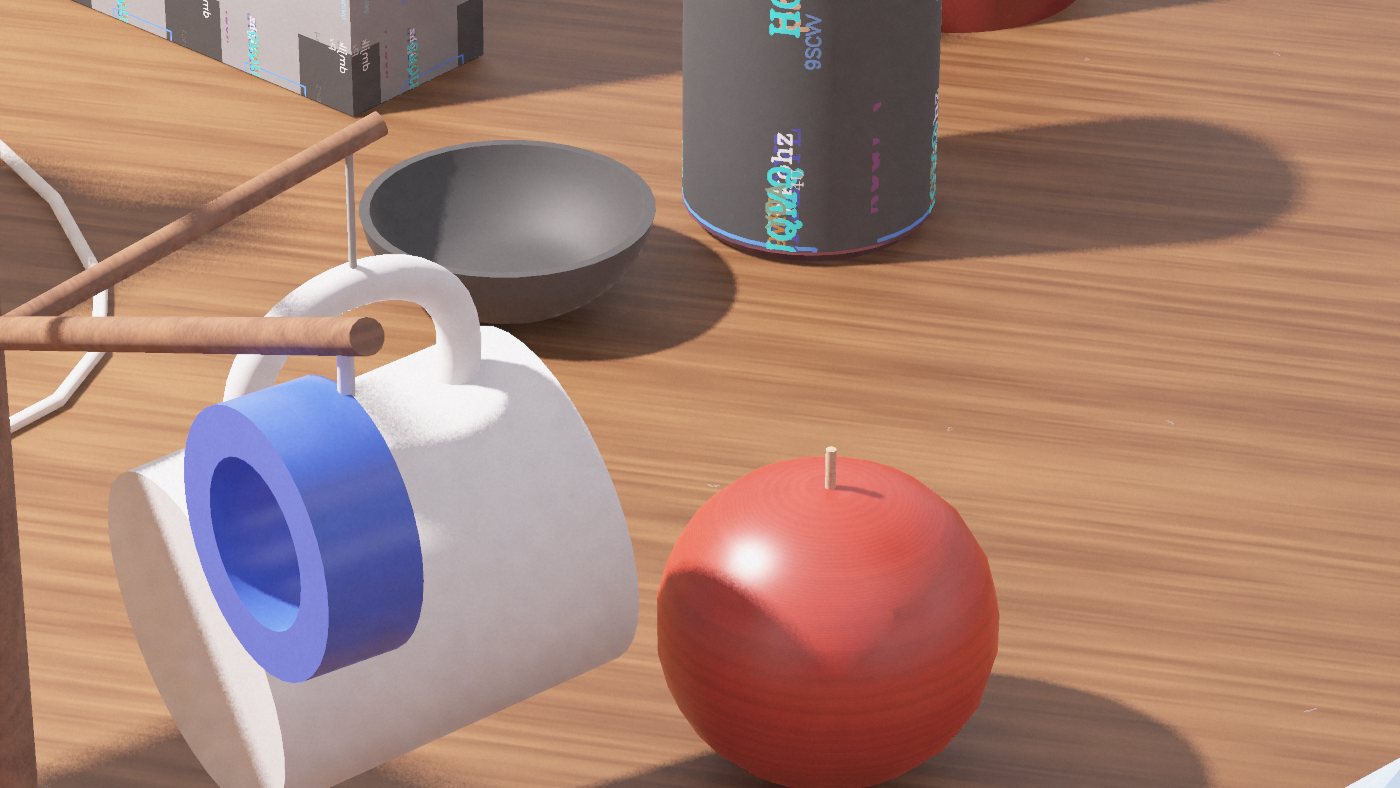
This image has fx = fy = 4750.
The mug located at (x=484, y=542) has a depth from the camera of 103.4 cm.
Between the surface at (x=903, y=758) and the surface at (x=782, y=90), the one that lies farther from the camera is the surface at (x=782, y=90).
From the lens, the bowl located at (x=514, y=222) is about 136.6 cm away.
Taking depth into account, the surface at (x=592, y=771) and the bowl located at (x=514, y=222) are 26.9 cm apart.
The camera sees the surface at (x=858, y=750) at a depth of 109.8 cm.
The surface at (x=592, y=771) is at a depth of 113.8 cm.
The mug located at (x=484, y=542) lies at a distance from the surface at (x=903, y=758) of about 13.0 cm.
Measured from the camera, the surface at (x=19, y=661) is 101.2 cm away.
